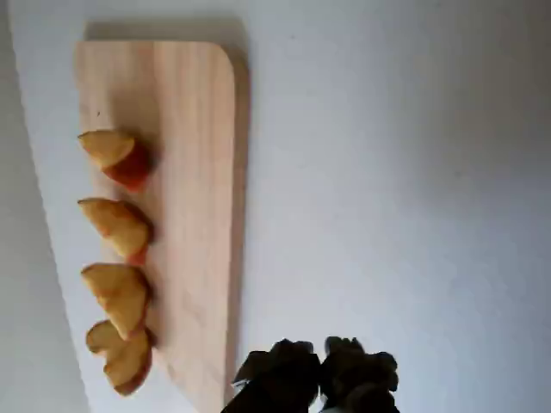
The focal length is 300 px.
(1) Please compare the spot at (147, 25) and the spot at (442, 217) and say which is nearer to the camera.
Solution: the spot at (442, 217)
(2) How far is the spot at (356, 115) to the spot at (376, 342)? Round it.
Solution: 4 inches
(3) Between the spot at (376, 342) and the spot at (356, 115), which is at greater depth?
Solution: the spot at (376, 342)
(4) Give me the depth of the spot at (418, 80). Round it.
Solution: 4 inches
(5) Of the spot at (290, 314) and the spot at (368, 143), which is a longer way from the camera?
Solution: the spot at (290, 314)
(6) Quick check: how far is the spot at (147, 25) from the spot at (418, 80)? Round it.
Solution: 5 inches
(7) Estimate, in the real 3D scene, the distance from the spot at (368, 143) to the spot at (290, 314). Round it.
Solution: 4 inches
